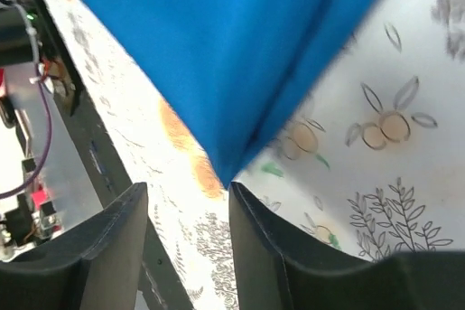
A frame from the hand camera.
What lateral offset do the fingertips have to make up to be aligned with the cloth at <233, 16> (cm)?
=> Right by 1.8cm.
Distance from the jaw tips to the cloth at <233, 16> along the approach axis (cm)?
=> About 5.1cm.
